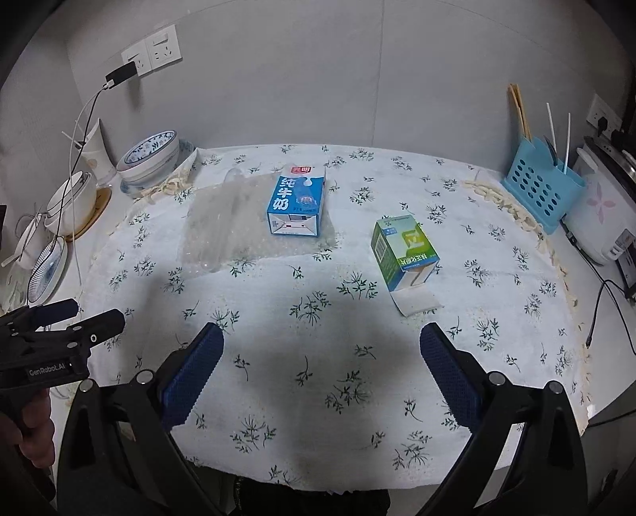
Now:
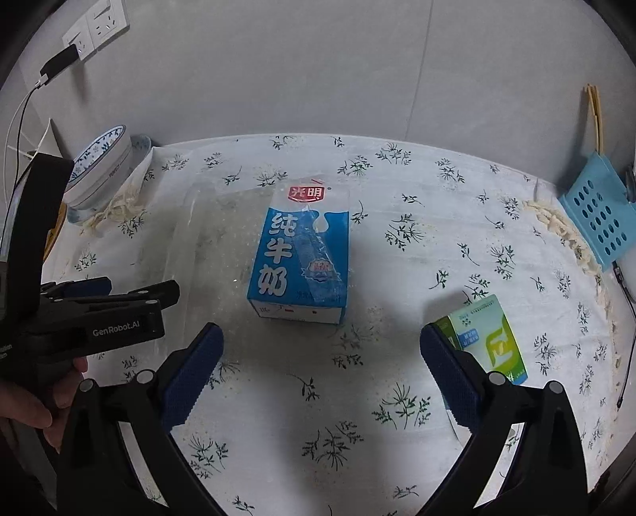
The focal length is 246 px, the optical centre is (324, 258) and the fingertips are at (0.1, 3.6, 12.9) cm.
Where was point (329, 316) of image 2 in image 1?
[310, 229]
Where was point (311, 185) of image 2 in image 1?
[304, 166]
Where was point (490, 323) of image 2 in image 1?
[406, 227]
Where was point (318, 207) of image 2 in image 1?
[307, 175]
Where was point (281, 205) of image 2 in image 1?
[285, 174]
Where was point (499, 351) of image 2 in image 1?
[413, 240]
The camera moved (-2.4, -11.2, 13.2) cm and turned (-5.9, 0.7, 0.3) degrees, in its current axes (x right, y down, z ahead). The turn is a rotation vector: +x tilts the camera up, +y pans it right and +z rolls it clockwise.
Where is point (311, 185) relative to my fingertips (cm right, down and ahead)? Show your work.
Match in image 1: (304, 166)
Lens distortion: too large to triangulate
Estimated depth ≈ 20.1 cm
Right of the camera ≈ -1.1 cm
Down from the camera ≈ -6.2 cm
Offset = (right, down, depth) - fingertips = (-1.1, -6.2, 20.1) - (0.1, 3.6, 12.9) = (-1.2, -9.8, 7.2) cm
Would the fingertips close on that exact spot? no
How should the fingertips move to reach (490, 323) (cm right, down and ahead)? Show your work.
Match in image 1: (406, 227)
Lens distortion: too large to triangulate
Estimated depth ≈ 13.9 cm
Right of the camera ≈ 11.7 cm
Down from the camera ≈ 4.6 cm
Offset = (right, down, depth) - fingertips = (11.7, 4.6, 13.9) - (0.1, 3.6, 12.9) = (11.6, 1.0, 1.0) cm
Would the fingertips close on that exact spot? no
